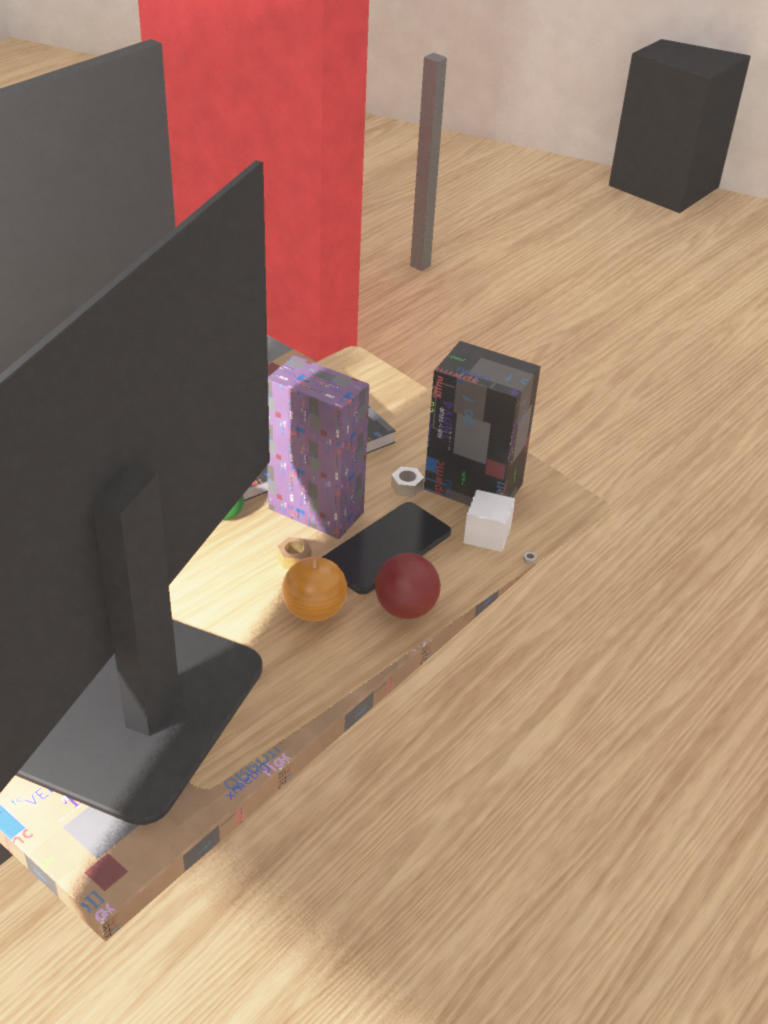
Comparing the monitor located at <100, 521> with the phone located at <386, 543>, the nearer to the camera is the monitor.
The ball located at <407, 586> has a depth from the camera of 1.21 m.
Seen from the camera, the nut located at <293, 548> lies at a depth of 1.32 m.
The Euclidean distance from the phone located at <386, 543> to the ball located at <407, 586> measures 0.13 m.
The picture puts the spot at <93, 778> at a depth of 1.08 m.
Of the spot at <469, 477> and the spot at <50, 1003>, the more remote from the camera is the spot at <50, 1003>.
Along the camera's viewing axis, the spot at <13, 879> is 2.03 m out.
